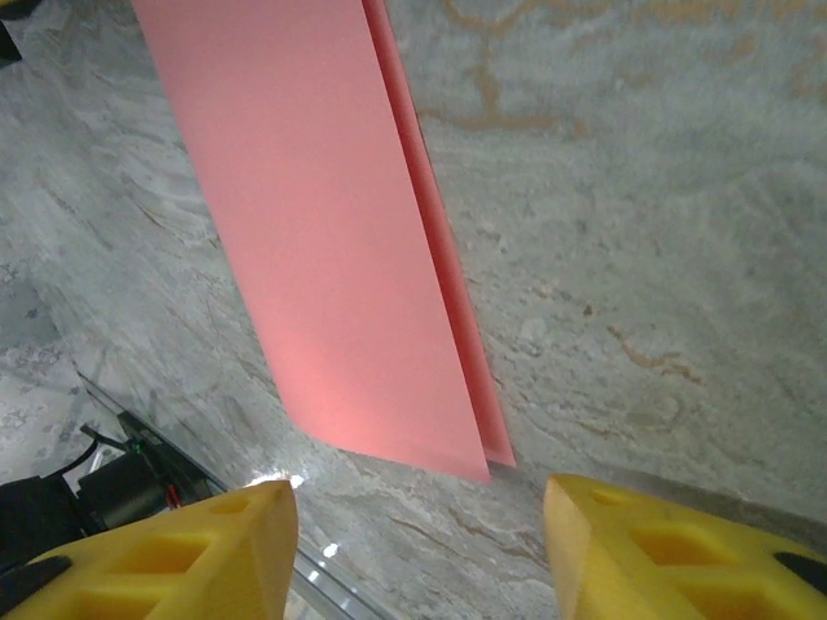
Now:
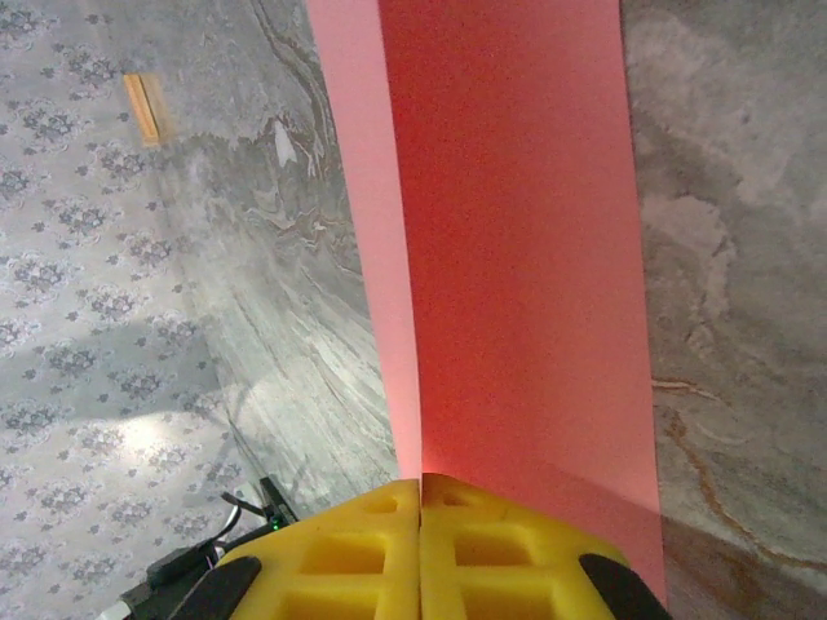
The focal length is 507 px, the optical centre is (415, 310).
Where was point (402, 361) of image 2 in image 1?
[198, 103]
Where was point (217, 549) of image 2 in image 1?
[67, 479]
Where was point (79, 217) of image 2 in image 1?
out of view
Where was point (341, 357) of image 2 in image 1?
[151, 162]
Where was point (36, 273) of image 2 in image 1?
out of view
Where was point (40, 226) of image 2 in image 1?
out of view
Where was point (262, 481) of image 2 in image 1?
[121, 416]
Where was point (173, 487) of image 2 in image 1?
[17, 455]
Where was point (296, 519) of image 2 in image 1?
[161, 439]
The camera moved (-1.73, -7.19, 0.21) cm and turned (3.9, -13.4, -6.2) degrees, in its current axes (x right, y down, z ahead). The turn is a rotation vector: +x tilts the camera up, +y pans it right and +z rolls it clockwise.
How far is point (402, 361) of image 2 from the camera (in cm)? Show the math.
In image 1: (198, 103)
Lens distortion: small
Without the rotation = (198, 103) rotated by (-3.9, 13.4, 6.2) degrees = (350, 140)
Shift in y = 140 - 361 = -221 px
Pixels from centre = 140 - 310 = -170 px
Depth = (focal length · move down - pixels from centre · move ahead) / shift = (507 · (-7.19) - (-170) · 0.21) / (-221) = (-3645.33 - (-35.7)) / (-221) = -3609.63 / (-221) = 16.3 cm
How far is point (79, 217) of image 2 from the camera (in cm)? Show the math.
In image 1: out of view, so can't triangulate
Depth ≈ 63.2 cm
